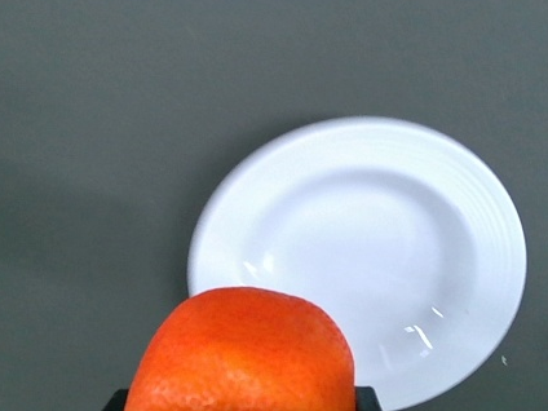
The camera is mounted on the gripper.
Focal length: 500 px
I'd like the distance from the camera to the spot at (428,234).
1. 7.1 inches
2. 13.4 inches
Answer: 2
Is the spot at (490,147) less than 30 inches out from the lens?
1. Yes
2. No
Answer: 1
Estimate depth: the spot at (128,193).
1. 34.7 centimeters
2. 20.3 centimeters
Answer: 1
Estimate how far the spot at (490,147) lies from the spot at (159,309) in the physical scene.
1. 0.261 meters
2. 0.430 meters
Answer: 1
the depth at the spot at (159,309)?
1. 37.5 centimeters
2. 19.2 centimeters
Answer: 1
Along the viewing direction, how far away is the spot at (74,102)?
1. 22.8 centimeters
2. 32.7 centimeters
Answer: 2
